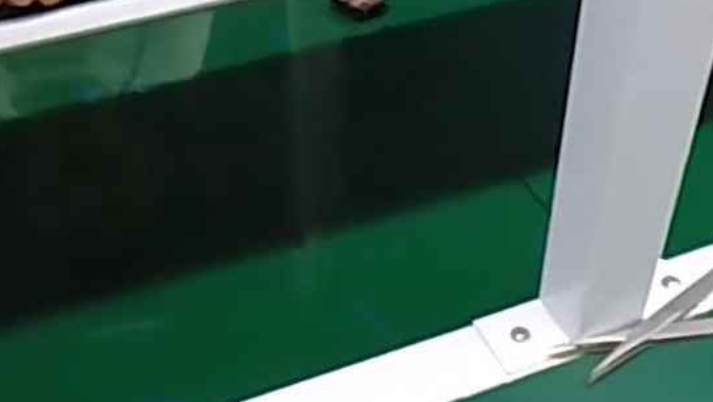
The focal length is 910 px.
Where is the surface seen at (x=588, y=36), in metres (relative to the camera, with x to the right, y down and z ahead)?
(0.098, -0.069, 0.386)

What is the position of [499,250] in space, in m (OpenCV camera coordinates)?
(0.090, 0.031, 0.579)

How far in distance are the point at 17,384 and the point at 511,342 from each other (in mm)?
290

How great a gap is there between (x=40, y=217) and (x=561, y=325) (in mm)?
614

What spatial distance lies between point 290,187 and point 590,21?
1.882 ft

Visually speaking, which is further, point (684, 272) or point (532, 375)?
point (684, 272)

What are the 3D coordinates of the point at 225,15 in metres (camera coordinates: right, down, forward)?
(-0.181, -0.256, 1.255)

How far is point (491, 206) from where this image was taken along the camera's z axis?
567mm

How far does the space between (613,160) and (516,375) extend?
5.14 inches

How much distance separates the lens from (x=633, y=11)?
0.346m

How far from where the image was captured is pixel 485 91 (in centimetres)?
79.4

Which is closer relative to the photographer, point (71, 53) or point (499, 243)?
point (499, 243)

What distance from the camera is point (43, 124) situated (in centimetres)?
82.0

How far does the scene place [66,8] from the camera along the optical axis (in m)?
0.765

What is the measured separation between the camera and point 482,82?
2.591 feet

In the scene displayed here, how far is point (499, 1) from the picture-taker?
2.489 feet

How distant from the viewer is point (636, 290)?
46.0 cm

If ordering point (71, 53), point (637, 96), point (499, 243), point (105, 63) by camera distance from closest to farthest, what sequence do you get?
point (637, 96), point (499, 243), point (71, 53), point (105, 63)

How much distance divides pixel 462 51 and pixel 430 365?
14.69 inches

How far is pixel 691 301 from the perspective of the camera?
488mm

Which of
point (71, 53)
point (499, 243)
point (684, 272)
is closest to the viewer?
point (684, 272)

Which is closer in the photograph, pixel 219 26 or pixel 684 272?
pixel 684 272

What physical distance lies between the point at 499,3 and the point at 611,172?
393 mm
